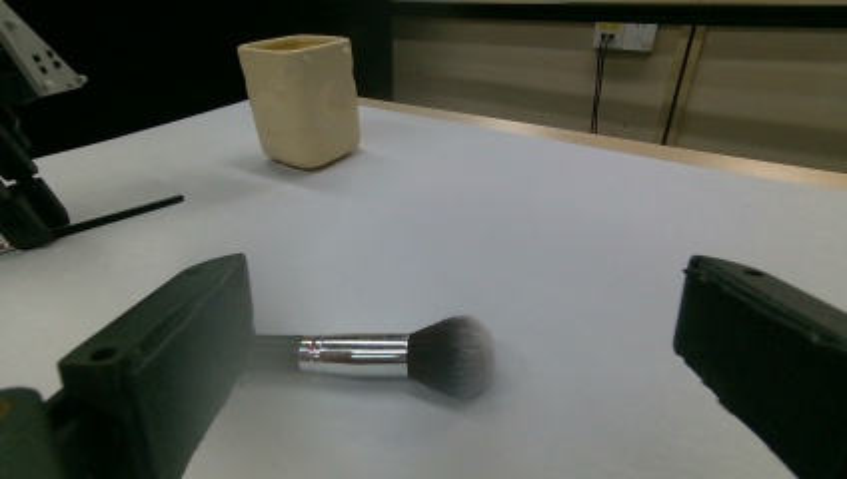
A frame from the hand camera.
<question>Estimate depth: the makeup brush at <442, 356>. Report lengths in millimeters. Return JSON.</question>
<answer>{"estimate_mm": 185}</answer>
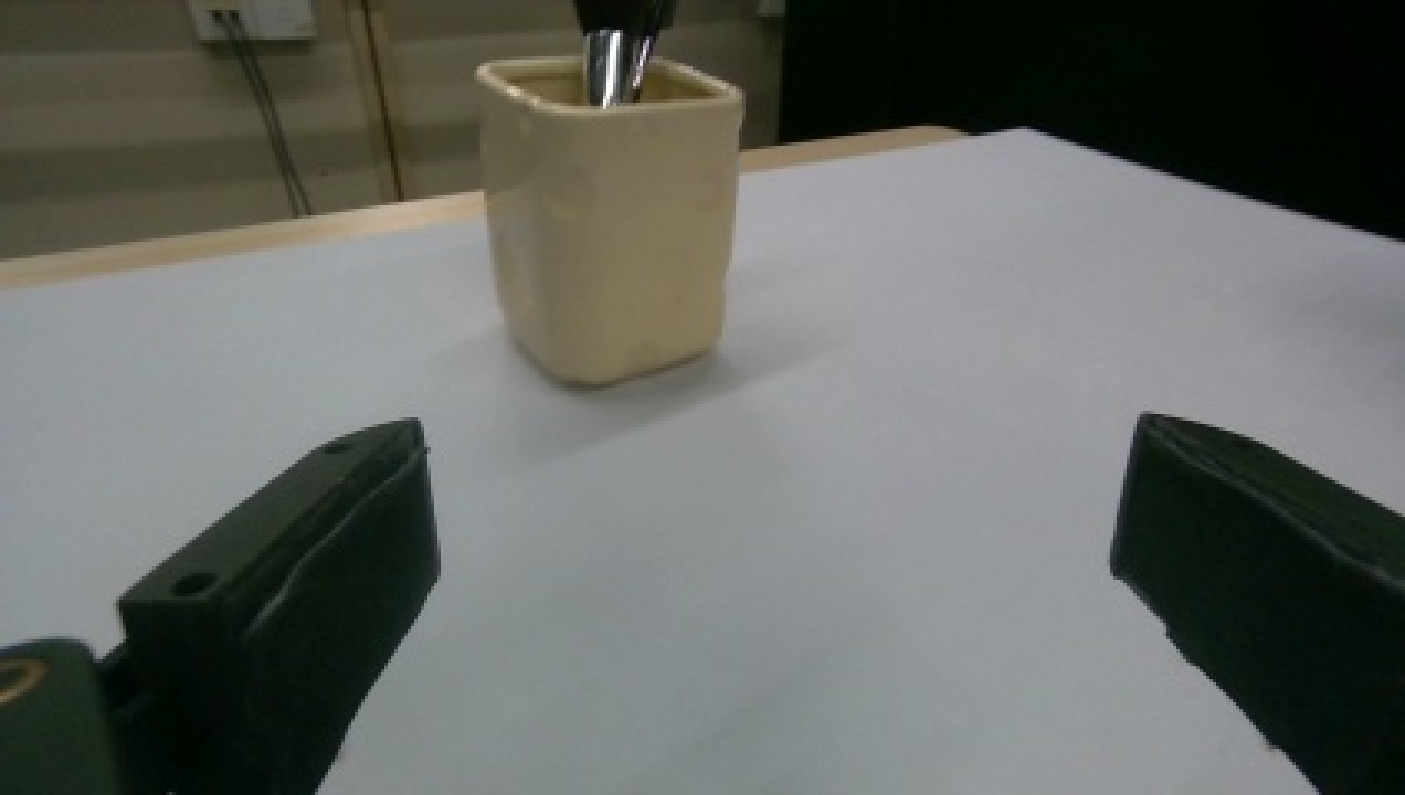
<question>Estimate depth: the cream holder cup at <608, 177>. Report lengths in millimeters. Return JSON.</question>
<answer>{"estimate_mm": 236}</answer>
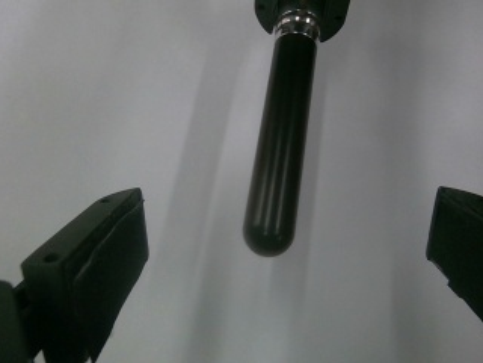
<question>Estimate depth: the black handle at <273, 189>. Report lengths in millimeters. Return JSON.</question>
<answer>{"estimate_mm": 98}</answer>
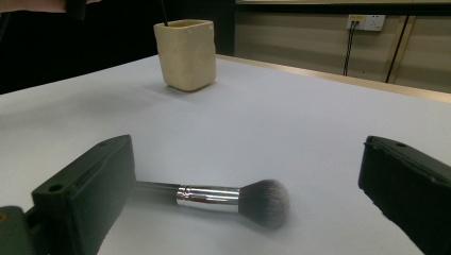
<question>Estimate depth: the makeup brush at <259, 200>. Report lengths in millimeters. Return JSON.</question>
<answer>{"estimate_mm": 168}</answer>
